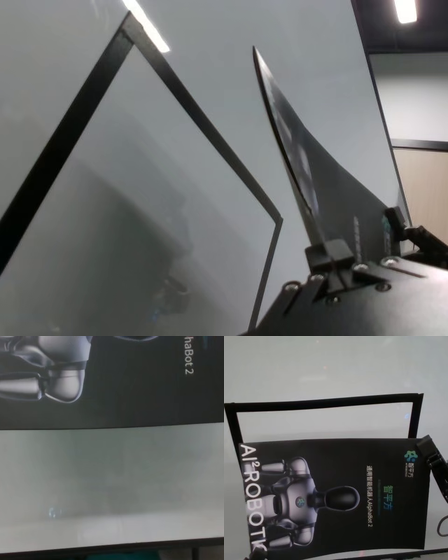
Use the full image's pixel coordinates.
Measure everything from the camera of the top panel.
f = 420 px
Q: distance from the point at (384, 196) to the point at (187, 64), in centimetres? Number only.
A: 81.3
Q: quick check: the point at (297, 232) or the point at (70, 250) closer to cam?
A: point at (70, 250)
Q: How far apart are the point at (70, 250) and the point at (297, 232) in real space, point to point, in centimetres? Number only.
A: 36.7
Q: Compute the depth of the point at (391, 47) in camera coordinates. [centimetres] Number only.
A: 234.3
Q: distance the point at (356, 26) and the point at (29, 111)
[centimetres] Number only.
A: 69.1
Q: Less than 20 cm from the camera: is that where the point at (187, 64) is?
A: No
